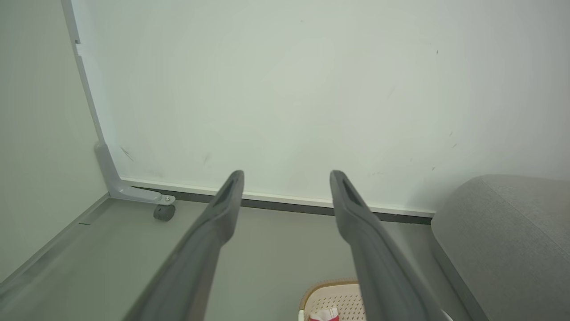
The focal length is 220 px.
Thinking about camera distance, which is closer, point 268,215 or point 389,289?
point 389,289

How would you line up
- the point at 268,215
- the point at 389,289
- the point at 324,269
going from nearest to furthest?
the point at 389,289
the point at 324,269
the point at 268,215

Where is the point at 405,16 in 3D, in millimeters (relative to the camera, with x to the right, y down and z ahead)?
(276, -362, 490)

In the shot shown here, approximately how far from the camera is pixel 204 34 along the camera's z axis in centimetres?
51.3

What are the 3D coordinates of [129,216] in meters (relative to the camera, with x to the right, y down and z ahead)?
(-0.528, 0.153, 0.707)

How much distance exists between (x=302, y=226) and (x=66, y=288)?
2.178 feet

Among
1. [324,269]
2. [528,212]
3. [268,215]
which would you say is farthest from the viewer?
[268,215]

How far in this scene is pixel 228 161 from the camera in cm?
70.8

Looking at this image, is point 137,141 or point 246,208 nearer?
point 137,141

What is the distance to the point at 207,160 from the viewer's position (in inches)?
27.82

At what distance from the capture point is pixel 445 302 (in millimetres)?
572

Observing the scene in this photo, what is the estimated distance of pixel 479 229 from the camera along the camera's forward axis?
0.52 m

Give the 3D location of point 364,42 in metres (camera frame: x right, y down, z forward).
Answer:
(0.189, -0.315, 0.522)

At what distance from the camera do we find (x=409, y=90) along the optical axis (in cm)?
58.1

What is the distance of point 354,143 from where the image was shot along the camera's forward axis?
669mm

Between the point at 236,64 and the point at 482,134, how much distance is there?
0.75m

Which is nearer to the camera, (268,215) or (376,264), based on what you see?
(376,264)

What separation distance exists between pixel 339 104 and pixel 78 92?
2.204ft

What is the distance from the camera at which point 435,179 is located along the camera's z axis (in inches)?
28.84

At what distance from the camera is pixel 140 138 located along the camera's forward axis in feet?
2.18

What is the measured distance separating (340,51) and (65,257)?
913mm

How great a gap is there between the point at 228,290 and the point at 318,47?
0.66 metres

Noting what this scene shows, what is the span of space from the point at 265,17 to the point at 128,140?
0.55 metres
